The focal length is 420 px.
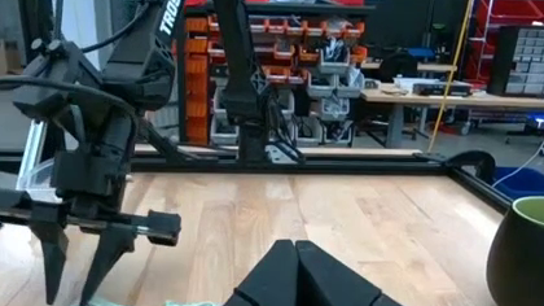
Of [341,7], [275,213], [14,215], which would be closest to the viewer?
[14,215]

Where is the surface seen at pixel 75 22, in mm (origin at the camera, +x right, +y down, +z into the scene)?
(-2141, -1414, 4552)

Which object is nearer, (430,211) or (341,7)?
(430,211)

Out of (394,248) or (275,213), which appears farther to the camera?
(275,213)

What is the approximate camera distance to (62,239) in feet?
1.27

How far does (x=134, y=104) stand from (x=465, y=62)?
3.79 metres

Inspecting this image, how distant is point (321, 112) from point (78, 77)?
1.95m

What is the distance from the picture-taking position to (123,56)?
17.69 inches

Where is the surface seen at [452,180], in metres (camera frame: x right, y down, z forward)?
(0.327, 0.052, 0.780)

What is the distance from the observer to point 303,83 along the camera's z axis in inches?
90.50

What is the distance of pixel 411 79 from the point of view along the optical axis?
8.688 feet

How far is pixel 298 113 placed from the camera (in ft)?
7.86

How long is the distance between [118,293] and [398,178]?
54.4 cm

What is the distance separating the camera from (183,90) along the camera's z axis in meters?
2.42

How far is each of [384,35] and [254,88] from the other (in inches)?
129.95

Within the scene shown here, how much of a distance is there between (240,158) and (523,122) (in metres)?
3.72

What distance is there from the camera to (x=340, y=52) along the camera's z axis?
7.251 ft

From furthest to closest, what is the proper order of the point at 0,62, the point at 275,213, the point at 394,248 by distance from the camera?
the point at 0,62, the point at 275,213, the point at 394,248

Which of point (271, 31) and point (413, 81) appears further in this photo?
point (413, 81)

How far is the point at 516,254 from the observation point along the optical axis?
0.37 m

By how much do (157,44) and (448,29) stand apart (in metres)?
3.87

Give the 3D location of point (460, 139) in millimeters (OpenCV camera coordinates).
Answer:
(1587, -107, 3658)

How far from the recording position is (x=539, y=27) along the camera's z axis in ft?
7.49
